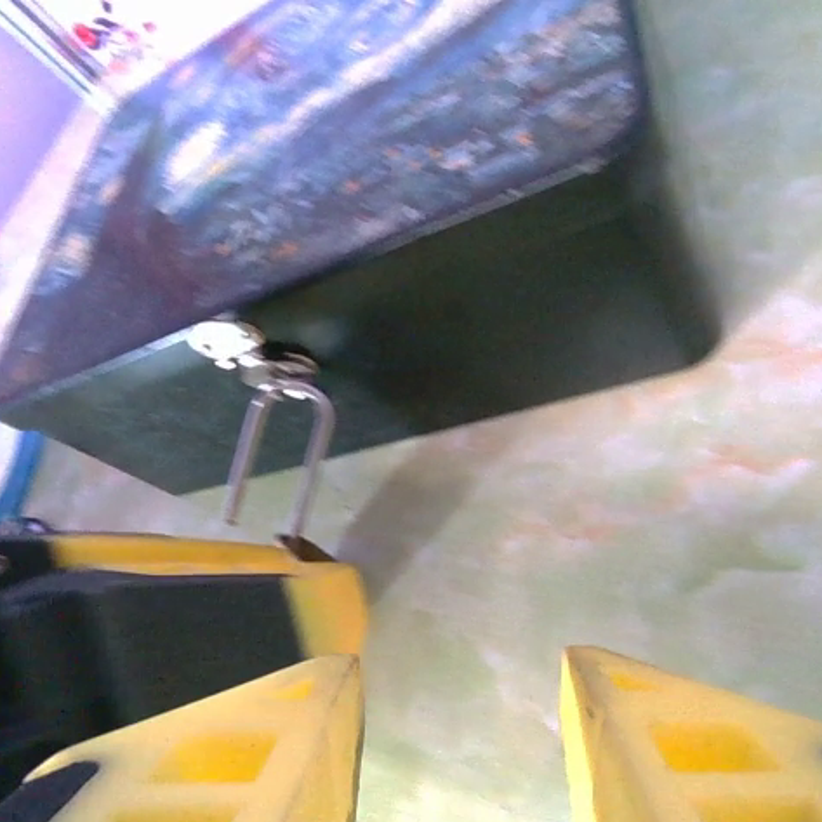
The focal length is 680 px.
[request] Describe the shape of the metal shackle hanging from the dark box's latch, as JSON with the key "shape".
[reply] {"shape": "U-shaped"}
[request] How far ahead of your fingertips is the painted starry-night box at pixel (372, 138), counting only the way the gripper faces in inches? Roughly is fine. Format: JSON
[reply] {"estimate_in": 5}
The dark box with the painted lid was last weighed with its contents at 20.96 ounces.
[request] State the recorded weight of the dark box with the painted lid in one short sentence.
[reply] The box's recorded weight is 20.96 ounces.
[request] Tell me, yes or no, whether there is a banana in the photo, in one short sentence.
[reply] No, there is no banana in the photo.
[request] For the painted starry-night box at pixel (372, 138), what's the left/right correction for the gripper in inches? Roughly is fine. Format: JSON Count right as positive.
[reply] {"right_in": -1}
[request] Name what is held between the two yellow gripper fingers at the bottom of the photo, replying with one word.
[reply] Nothing
